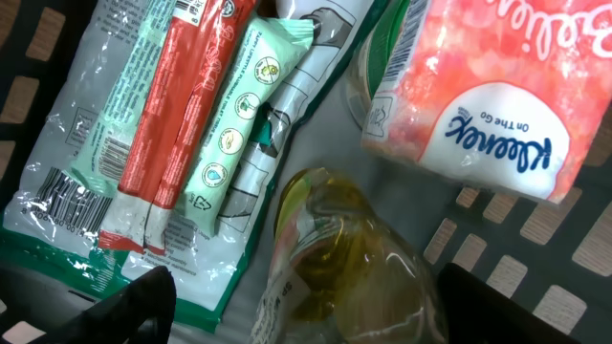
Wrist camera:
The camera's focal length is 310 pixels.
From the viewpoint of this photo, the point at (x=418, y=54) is 7.6 centimeters away.
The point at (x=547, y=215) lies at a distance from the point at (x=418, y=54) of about 9.0 centimeters.
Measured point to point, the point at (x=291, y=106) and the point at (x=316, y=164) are 4.2 centimeters apart.
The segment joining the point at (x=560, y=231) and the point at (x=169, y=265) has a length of 18.8 centimeters.
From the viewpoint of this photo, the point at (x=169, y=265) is 18.0 centimeters away.
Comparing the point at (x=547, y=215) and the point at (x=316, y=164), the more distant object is the point at (x=316, y=164).
